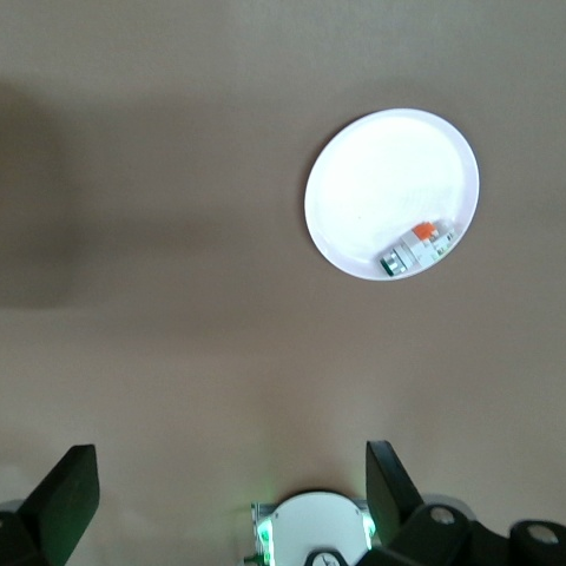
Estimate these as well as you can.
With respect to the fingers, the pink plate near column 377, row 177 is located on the right.
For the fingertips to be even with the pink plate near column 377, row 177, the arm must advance 0.339 meters.
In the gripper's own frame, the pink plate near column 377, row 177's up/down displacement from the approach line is 0.136 meters up.
